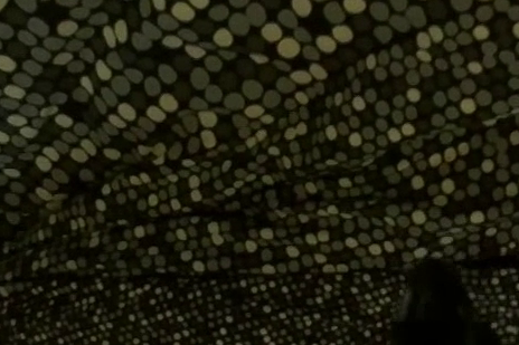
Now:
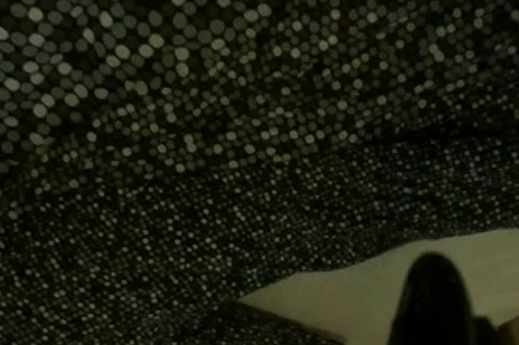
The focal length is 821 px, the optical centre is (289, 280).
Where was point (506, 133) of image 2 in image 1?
out of view
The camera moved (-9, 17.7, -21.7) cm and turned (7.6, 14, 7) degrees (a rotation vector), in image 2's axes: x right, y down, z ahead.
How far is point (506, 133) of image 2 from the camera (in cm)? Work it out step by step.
Match in image 1: out of view, so can't triangulate
Depth by eye ≈ 74.0 cm
